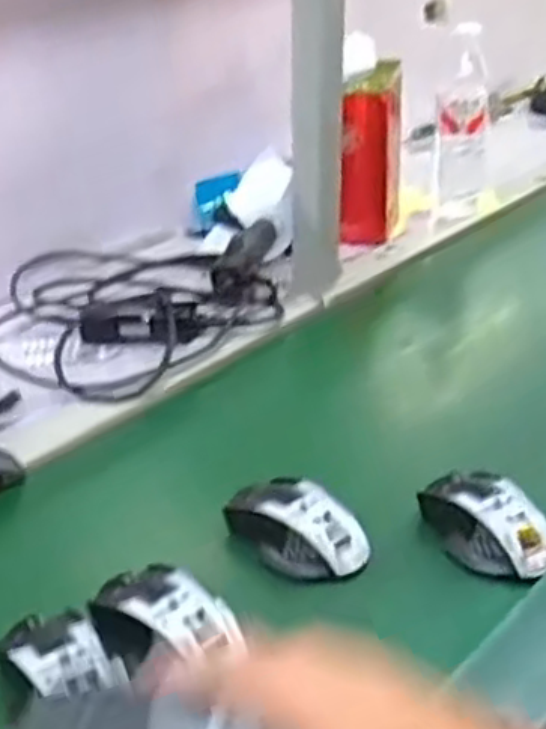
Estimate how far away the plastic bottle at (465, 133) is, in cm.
130.5
